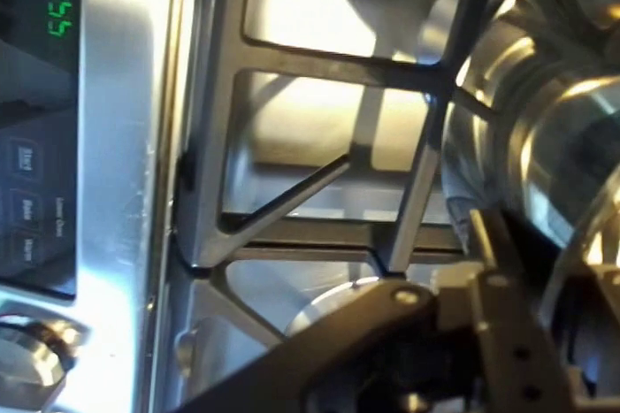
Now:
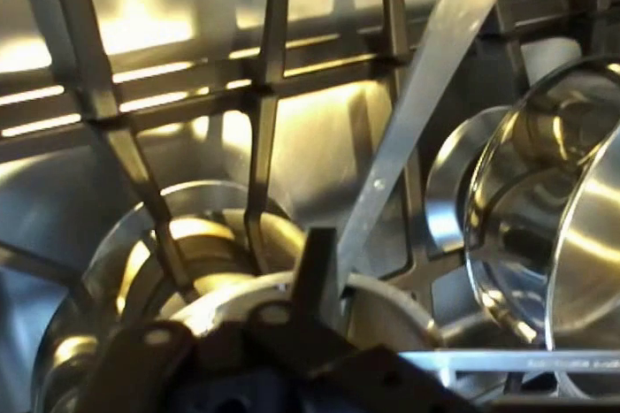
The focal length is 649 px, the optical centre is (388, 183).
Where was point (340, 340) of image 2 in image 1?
on the gripper
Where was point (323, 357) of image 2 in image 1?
on the gripper
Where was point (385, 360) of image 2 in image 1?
on the gripper
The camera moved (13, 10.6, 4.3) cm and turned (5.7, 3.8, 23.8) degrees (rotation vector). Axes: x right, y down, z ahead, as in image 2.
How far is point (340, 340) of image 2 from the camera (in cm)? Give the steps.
In image 1: it moves with the camera, so can't triangulate
Depth by eye ≈ 10.6 cm
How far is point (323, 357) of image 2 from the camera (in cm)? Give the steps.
In image 1: it moves with the camera, so can't triangulate
Depth by eye ≈ 10.0 cm
